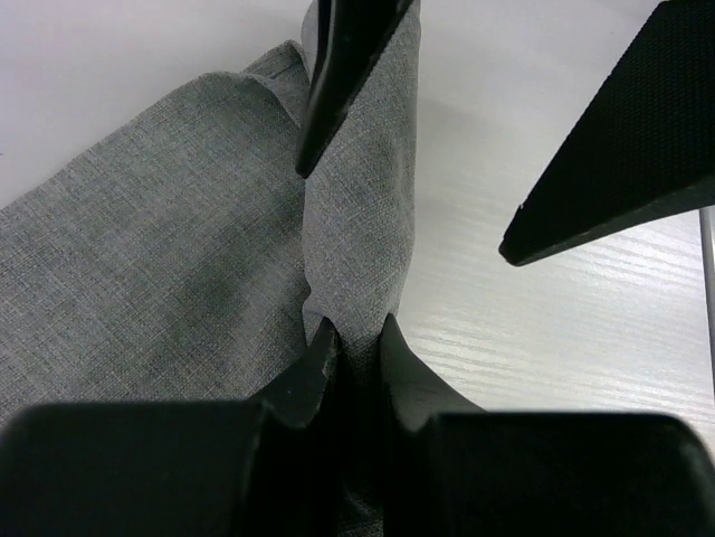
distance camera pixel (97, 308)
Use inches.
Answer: 5.8 inches
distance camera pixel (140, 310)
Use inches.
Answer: 5.9 inches
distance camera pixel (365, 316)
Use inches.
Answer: 5.0 inches
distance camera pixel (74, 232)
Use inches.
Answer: 6.0 inches
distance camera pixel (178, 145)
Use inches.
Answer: 6.8 inches
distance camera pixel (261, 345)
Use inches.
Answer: 6.1 inches
